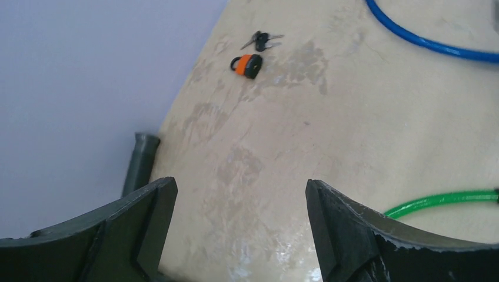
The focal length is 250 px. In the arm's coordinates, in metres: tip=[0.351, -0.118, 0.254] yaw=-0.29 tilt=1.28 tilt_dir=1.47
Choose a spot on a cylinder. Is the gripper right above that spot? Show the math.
Cylinder: at (140, 164)
Spot straight below the gripper: (342, 217)
Gap right in the picture ≈ -0.385 m
Gap up in the picture ≈ 0.121 m
Picture right, in the arm's axes = (cos(yaw), sin(yaw)) = (cos(-0.29), sin(-0.29)) = (0.958, -0.286)
Picture up, in the arm's axes = (-sin(yaw), cos(yaw)) = (0.286, 0.958)
Move = gap right × picture right + gap up × picture up = -0.385 × (0.958, -0.286) + 0.121 × (0.286, 0.958) = (-0.334, 0.226) m
New position = tip + move = (0.351, -0.118) + (-0.334, 0.226) = (0.017, 0.108) m
Length of the move = √((-0.334)² + 0.226²) = 0.403 m
Lined up (within 0.02 m)? 0.403 ≥ 0.02, so no
